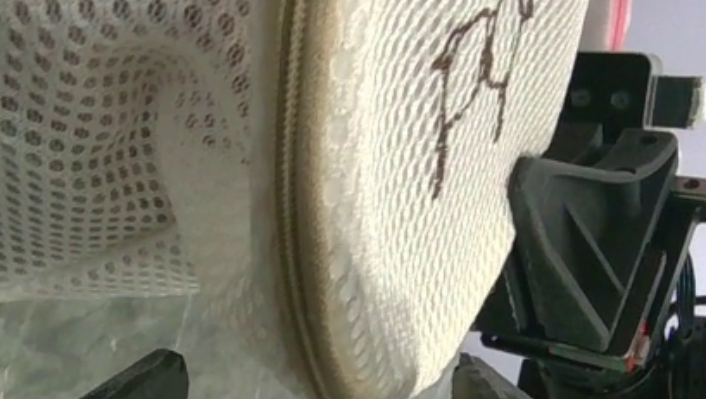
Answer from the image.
Give me the depth of the surface at (116, 185). Measure in inches.
Answer:
5.8
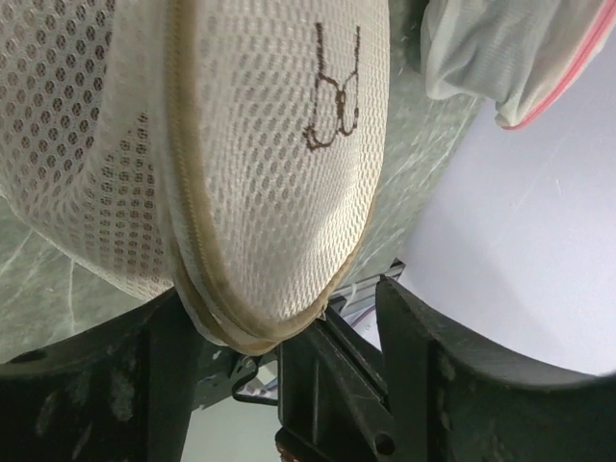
Give me the depth of the surface at (562, 85). Measure in inches.
Answer:
11.0
